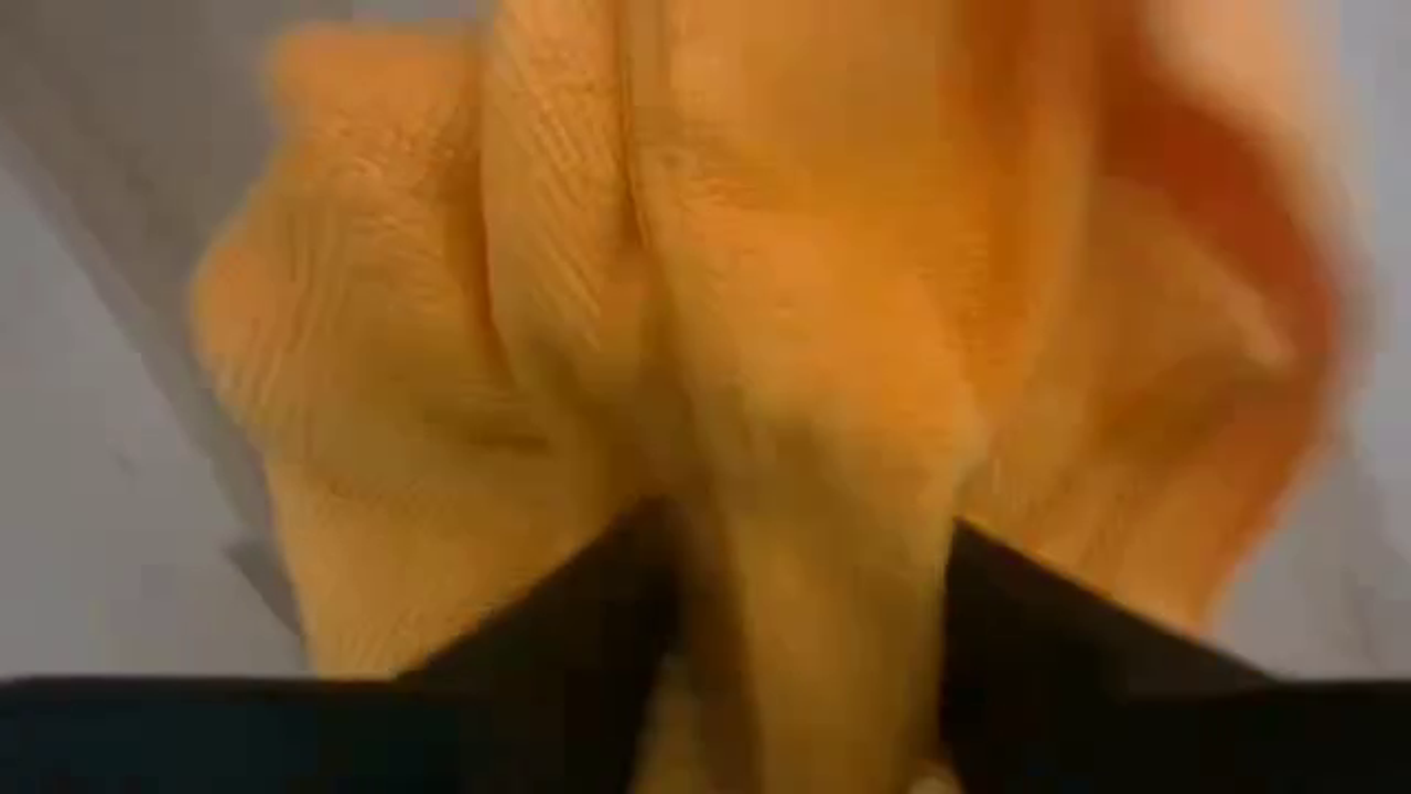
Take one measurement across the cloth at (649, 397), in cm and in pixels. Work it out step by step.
Physical size ≈ 16.2 cm
Edges: (223, 397), (1332, 397)
Apparent size = 1332 - 223 = 1109 px
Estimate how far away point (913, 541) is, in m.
0.078
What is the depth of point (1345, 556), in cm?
13.8
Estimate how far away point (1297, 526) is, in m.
0.136
